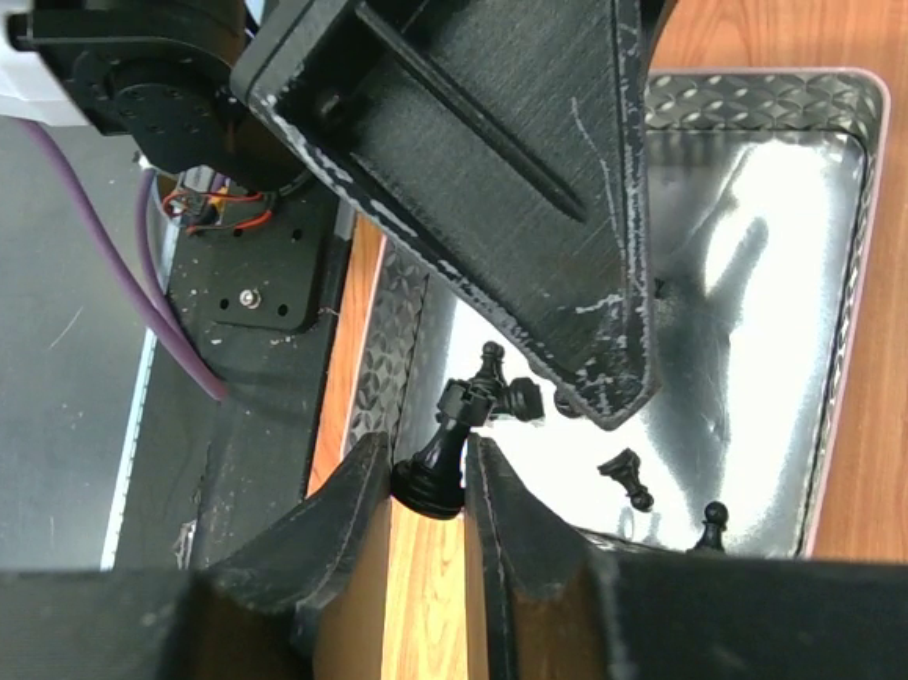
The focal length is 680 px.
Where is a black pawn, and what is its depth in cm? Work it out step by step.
Position in the image: (618, 469)
Edges: (613, 458), (653, 498)
Size in pixels = sqrt((653 - 613)**2 + (498 - 458)**2) = 57 px
Actual size ~ 2.2 cm
Depth = focal length * actual size / size in pixels = 680 * 2.2 / 57 = 26.2 cm
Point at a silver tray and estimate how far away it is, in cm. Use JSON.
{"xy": [766, 137], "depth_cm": 26.3}
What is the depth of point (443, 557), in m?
0.304
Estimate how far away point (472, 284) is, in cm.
11.8
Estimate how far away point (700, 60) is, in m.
0.282
